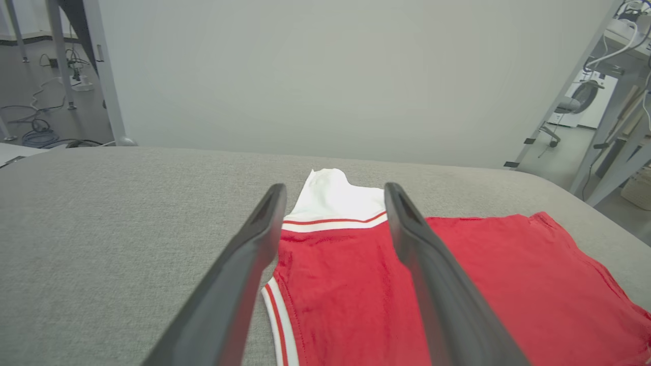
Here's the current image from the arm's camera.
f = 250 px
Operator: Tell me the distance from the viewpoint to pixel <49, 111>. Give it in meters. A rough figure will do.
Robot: 1.15 m
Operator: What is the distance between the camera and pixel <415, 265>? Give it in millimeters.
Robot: 74 mm
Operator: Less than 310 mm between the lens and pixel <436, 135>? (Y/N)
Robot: N
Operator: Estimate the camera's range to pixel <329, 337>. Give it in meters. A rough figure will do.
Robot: 0.19 m
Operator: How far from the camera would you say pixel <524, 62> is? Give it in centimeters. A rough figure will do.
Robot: 65 cm
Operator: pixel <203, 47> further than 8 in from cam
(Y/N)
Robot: Y
